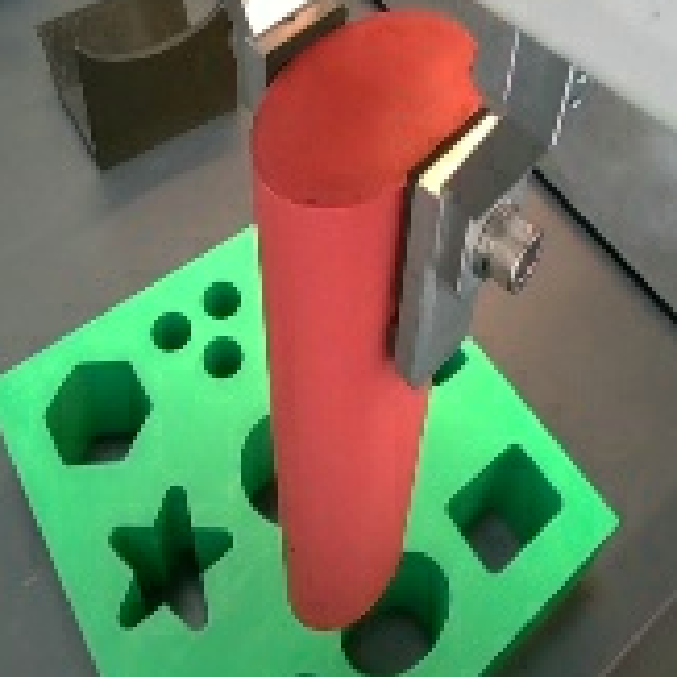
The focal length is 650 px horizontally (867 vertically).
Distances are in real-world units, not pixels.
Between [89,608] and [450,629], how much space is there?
15.8 centimetres

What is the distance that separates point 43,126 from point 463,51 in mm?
453

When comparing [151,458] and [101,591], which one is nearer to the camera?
[101,591]

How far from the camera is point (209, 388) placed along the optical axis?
33.6 cm

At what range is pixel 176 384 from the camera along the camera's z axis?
33.6cm

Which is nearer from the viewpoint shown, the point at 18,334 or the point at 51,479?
the point at 51,479

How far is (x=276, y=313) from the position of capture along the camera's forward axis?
144 millimetres

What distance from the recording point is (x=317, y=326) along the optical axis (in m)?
0.138

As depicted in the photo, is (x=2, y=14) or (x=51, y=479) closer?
(x=51, y=479)

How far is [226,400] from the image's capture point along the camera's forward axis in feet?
1.091

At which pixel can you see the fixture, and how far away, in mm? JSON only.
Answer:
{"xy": [139, 72], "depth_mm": 466}

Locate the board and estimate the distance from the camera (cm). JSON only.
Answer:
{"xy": [89, 404], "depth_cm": 35.5}

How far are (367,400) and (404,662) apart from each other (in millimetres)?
202

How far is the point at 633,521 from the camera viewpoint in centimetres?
37.3

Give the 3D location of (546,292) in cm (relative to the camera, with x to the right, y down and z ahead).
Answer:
(14.4, -2.3, 45.8)

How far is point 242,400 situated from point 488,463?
0.126 meters

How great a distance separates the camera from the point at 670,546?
36.7 cm

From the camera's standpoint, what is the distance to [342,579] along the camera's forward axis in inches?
7.94

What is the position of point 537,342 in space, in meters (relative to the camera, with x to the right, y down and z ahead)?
(0.131, 0.003, 0.434)
